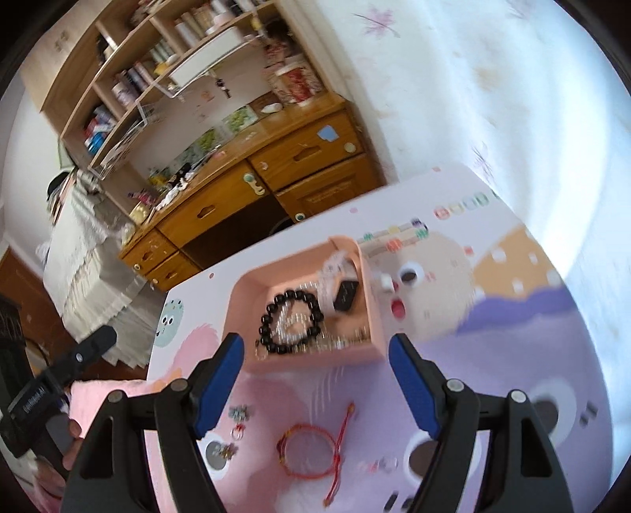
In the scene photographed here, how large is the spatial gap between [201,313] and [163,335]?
0.127 metres

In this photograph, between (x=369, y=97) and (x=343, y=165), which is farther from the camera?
(x=343, y=165)

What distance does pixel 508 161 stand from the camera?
0.181 meters

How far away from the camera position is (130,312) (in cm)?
107.8

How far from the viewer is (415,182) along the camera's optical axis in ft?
1.084

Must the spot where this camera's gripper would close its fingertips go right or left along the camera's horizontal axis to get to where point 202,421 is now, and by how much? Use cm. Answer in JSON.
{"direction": "left", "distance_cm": 3.8}

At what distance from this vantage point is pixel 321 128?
61.4 centimetres

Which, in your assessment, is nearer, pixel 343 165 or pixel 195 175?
pixel 343 165

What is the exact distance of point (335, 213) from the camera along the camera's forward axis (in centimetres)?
37.1

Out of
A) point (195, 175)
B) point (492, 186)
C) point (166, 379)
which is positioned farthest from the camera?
point (195, 175)

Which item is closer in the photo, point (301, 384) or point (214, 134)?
point (301, 384)

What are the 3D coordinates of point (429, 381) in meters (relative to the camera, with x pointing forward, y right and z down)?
(0.074, 0.041, 0.039)

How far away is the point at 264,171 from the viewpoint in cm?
70.4

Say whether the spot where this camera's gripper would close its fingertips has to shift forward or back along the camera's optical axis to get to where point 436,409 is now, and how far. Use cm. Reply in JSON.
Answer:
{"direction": "back", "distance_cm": 6.7}

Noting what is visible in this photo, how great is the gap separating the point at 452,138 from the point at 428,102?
2.76 inches

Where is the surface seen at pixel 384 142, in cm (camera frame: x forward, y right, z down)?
(38.4, 12.5, -23.6)

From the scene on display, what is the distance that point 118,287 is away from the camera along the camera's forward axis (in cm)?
94.4

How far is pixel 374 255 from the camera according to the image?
28.9 centimetres

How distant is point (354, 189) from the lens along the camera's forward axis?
30.83 inches

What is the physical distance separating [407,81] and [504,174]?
19.5 centimetres

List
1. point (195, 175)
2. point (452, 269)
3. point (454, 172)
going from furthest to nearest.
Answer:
point (195, 175), point (454, 172), point (452, 269)

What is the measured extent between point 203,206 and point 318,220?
583 millimetres

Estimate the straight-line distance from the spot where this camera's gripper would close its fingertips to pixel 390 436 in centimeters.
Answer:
12.7

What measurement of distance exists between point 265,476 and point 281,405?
8.7 cm

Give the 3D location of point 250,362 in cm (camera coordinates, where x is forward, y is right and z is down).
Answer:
(22.4, -6.6, 9.1)

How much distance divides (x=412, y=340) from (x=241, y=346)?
0.543ft

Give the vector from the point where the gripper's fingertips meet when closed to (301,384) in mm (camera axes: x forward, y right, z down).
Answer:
(104, -16, 82)
